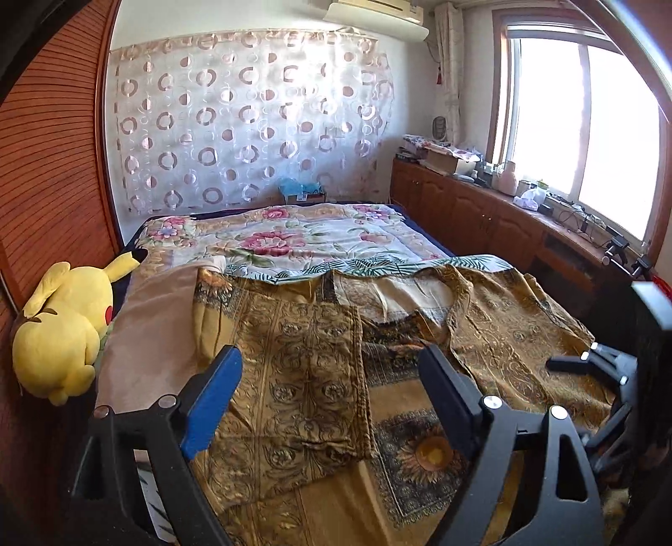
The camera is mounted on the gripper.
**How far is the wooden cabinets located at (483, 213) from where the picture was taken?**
135.2cm from the camera.

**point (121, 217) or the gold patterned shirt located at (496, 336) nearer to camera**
Closer: the gold patterned shirt located at (496, 336)

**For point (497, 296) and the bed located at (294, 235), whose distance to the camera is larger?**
The bed located at (294, 235), by depth.

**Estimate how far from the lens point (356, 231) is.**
120.5cm from the camera.

